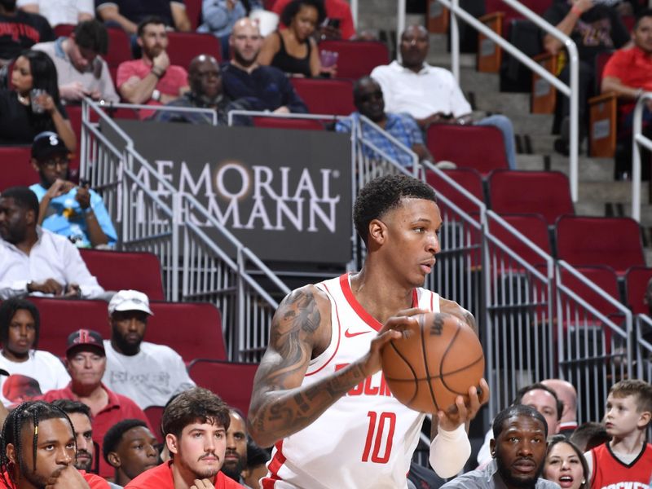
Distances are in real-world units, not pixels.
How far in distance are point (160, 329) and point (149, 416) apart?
2376 mm

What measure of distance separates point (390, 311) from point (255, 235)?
1189 cm

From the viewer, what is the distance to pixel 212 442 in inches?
435

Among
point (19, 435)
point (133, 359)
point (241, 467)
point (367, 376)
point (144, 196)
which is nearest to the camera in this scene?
point (367, 376)

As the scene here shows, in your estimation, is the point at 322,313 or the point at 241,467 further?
the point at 241,467

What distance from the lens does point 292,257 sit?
20.6 meters

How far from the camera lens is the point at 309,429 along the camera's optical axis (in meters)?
8.51

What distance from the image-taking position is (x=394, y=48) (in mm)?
28859

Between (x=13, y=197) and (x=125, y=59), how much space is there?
7.63 metres

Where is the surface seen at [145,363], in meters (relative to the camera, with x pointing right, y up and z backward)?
(-1.11, -0.74, -16.58)

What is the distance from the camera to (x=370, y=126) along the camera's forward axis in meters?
22.3

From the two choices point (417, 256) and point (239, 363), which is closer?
point (417, 256)

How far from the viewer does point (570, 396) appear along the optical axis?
16.6 metres

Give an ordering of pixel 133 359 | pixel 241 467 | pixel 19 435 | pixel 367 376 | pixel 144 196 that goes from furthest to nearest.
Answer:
1. pixel 144 196
2. pixel 133 359
3. pixel 241 467
4. pixel 19 435
5. pixel 367 376

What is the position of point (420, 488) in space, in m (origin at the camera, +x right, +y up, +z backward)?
(0.46, -1.20, -13.20)

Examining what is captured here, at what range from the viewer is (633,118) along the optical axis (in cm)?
2406

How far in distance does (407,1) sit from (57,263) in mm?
12267

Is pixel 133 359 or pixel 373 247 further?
pixel 133 359

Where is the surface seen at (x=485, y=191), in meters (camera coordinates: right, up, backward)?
(1.35, 0.44, -22.70)

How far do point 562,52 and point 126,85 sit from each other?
225 inches

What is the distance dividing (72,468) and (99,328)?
23.5ft

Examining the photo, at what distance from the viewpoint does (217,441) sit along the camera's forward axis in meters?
11.1

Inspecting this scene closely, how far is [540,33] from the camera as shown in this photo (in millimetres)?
27781
